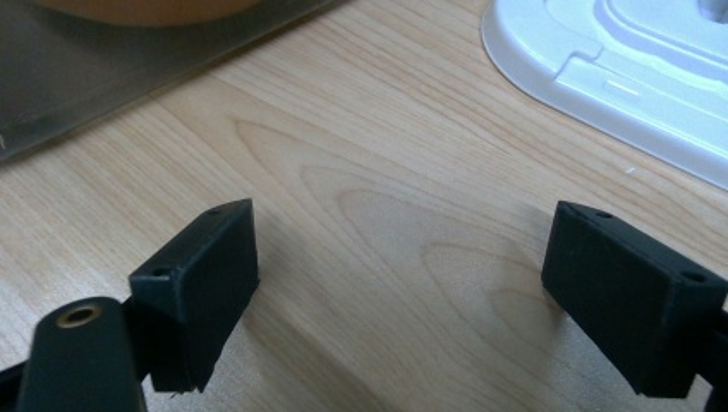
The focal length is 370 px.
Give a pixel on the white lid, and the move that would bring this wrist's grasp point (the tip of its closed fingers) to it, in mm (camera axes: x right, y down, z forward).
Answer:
[618, 69], offset (76, -52, 10)

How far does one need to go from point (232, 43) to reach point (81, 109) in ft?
0.188

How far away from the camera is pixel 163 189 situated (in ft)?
0.376

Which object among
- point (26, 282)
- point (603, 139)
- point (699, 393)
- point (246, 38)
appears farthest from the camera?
point (246, 38)

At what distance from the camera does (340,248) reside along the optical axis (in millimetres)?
105

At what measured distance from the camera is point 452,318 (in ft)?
0.314

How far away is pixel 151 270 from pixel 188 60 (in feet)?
0.346

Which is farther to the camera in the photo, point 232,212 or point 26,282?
point 26,282

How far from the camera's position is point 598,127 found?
124mm

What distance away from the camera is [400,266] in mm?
102

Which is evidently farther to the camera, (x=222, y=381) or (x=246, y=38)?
(x=246, y=38)

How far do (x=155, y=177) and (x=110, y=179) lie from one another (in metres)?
0.014

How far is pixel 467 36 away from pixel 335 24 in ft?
0.174

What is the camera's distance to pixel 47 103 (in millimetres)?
124

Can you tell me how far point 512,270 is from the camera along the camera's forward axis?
10.2 centimetres

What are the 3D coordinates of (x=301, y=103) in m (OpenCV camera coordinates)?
(-0.022, -0.036, 0.130)

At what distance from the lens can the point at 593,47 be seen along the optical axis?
0.126 metres

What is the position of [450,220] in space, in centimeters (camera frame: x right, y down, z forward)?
(2.5, 0.4, 10.9)
